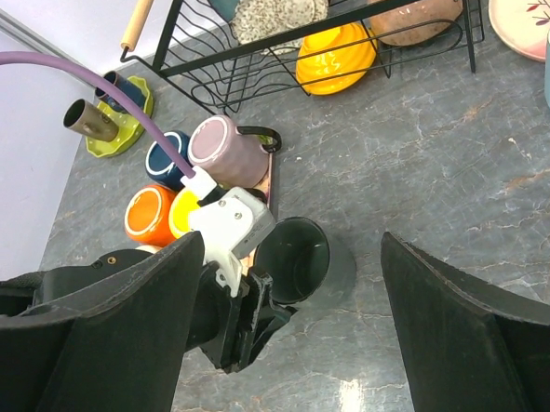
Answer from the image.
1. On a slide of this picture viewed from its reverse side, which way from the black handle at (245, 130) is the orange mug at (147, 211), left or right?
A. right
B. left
A. right
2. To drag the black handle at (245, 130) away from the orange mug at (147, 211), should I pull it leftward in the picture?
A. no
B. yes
A. no
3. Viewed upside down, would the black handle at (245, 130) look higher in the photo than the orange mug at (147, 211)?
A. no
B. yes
A. no
